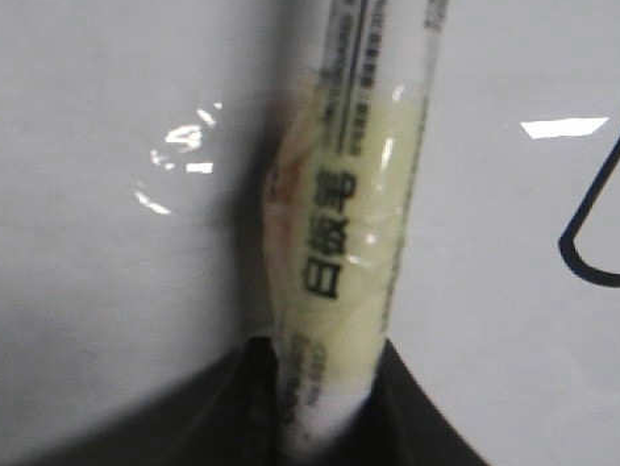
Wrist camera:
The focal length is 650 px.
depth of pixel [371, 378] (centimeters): 9.7
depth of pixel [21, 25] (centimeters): 9.9
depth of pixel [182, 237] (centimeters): 11.8
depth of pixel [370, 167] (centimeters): 9.3
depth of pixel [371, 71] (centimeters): 9.0
